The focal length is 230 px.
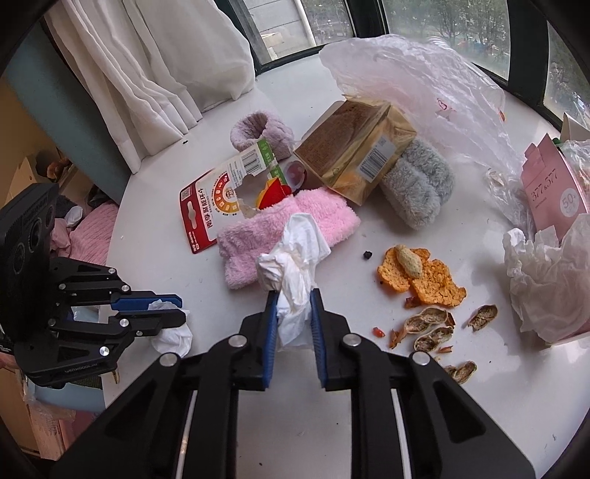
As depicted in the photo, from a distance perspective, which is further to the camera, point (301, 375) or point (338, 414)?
point (301, 375)

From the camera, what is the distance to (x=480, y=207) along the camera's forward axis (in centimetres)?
14.1

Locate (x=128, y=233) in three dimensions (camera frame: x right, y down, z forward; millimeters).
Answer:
(-264, -16, 293)

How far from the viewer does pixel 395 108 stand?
0.125m

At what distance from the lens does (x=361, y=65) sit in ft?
0.371

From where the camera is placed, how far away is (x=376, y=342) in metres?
0.127

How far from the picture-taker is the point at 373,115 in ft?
0.446

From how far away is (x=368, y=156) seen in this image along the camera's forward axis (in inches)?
5.58

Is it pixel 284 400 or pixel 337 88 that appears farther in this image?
pixel 337 88

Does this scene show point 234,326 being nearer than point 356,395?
No

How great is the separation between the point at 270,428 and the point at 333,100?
0.390 meters

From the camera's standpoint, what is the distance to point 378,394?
5.1 cm

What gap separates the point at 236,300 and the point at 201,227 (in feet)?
0.291

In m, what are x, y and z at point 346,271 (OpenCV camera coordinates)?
(0.038, 0.020, 0.158)

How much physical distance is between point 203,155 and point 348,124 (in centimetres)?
25.3

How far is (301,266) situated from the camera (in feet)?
0.386

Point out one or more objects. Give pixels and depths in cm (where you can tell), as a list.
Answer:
- fluffy pink sock (264, 231): 14.2 cm
- grey sock (421, 188): 13.1 cm
- thin clear plastic bag (417, 74)
- pink box (552, 188)
- gold box (354, 155): 14.1 cm

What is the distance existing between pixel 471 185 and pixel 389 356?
0.180m
